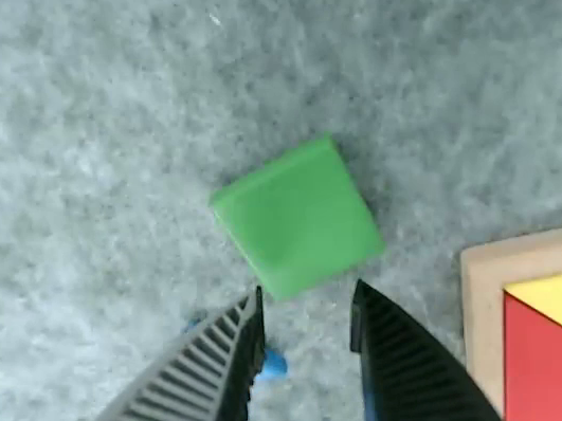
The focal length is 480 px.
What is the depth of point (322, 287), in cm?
14.6
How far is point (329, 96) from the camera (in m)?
0.13
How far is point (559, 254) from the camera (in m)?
0.14
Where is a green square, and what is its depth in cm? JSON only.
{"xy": [296, 215], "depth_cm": 13.3}
